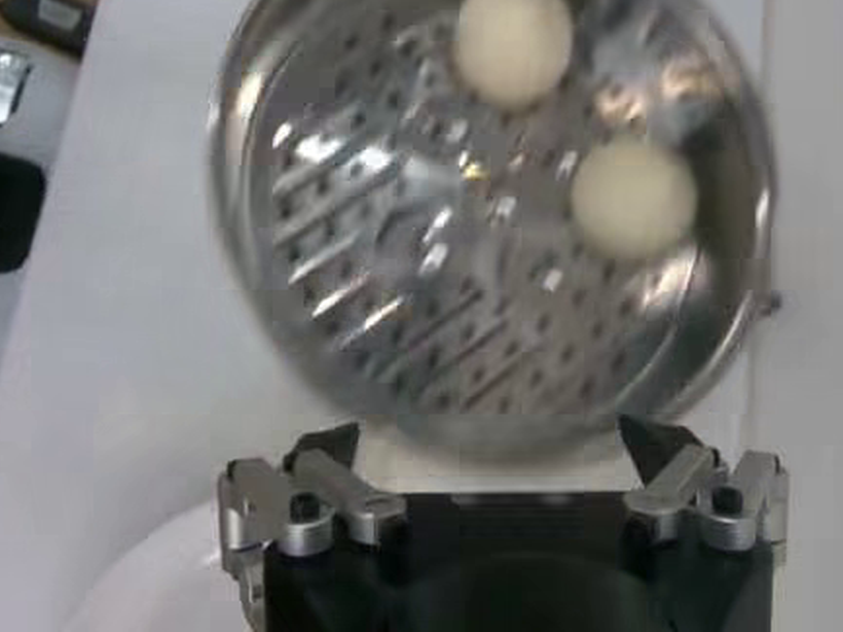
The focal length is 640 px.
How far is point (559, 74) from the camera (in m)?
0.392
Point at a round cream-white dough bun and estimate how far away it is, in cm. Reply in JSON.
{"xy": [513, 26], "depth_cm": 36.1}
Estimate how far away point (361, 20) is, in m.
0.388
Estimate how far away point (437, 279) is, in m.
0.374
